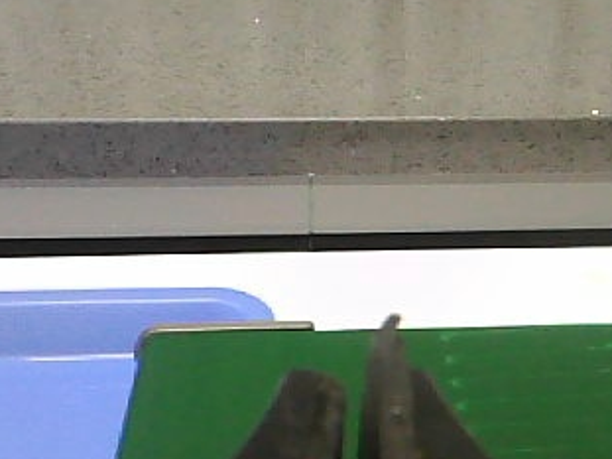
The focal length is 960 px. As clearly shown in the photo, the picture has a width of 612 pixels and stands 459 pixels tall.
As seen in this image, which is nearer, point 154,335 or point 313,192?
point 154,335

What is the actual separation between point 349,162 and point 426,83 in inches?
3.34

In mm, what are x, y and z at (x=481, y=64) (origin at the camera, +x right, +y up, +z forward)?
(123, 116, 671)

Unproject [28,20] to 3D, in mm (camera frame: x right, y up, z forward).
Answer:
(-216, 163, 769)

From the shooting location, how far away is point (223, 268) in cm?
62.2

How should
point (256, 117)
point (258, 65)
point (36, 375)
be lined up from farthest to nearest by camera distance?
point (258, 65), point (256, 117), point (36, 375)

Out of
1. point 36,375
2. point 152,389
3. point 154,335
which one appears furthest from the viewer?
point 36,375

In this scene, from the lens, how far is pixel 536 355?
0.420 metres

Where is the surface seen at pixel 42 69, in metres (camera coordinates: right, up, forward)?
(-0.179, 0.109, 0.668)

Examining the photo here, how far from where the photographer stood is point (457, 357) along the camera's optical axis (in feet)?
1.382

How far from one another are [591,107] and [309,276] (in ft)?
0.682

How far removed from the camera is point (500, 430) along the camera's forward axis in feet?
1.250

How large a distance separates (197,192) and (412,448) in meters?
0.535

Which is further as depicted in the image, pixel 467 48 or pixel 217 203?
pixel 467 48

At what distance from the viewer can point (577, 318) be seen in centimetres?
56.4

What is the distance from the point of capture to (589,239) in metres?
0.633

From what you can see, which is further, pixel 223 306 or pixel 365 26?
pixel 365 26

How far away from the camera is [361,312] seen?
57.8 centimetres

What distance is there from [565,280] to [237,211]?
21.5 cm

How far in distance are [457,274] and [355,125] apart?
0.381 ft

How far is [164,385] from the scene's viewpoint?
0.412 metres

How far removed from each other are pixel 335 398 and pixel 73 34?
675mm

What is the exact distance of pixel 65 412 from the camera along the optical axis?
498mm
